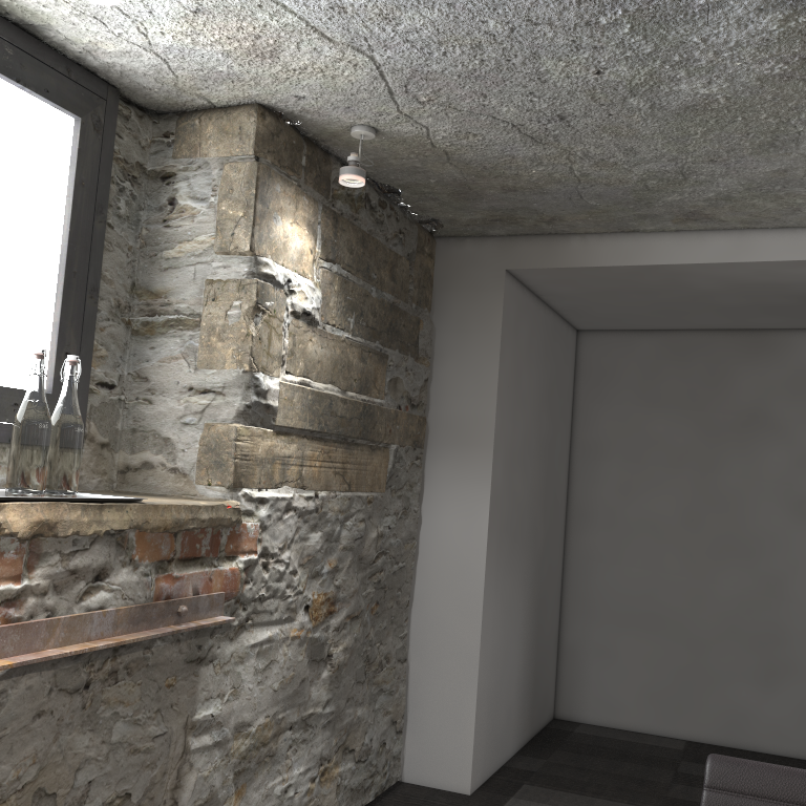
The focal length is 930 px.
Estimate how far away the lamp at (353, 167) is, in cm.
264.4
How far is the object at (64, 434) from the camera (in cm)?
195.7
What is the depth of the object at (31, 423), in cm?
187.1
